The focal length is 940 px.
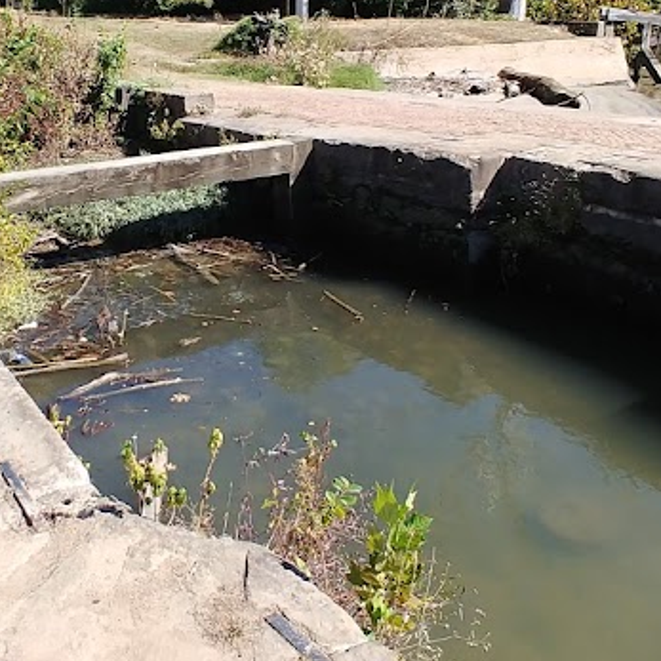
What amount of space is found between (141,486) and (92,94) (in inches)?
290

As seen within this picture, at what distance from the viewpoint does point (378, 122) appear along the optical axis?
10144mm

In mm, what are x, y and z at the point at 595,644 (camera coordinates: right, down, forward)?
(1001, 1205, 3995)

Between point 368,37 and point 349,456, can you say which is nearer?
point 349,456

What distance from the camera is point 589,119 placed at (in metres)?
10.3

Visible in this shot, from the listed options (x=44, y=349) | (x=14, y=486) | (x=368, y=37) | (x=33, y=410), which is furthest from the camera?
(x=368, y=37)

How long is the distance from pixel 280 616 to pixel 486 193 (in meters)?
5.78

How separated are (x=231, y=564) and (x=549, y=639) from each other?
1660 mm

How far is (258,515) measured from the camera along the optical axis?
4508 mm

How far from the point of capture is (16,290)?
21.0ft

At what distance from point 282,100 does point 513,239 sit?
5.05m

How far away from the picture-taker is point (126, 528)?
2961 mm

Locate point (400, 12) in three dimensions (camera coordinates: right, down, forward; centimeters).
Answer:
(155, -712, 2077)

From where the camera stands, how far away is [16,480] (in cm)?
305

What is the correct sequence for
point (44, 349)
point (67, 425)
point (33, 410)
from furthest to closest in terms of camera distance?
point (44, 349), point (67, 425), point (33, 410)

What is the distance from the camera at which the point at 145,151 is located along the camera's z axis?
1014cm

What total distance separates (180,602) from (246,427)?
282 cm

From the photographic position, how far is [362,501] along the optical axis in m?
4.73

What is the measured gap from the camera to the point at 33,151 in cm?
907

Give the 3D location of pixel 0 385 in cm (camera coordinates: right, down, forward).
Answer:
(-134, 23, 371)

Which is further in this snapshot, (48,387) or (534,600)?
(48,387)

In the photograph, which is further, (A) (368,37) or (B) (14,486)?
(A) (368,37)

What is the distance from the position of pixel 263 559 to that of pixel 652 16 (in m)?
20.0
